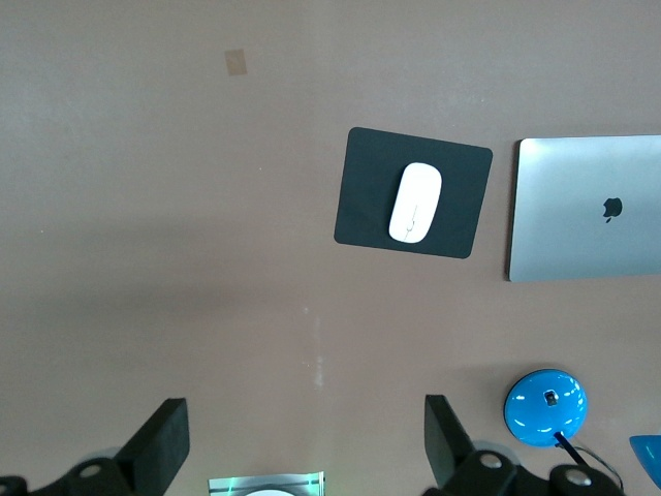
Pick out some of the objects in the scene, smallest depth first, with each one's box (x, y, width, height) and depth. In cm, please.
black mouse pad: [335, 127, 158, 131]; 55.1 cm
white computer mouse: [388, 162, 54, 81]; 55.5 cm
silver laptop: [508, 135, 153, 146]; 58.7 cm
blue desk lamp: [504, 369, 84, 79]; 65.2 cm

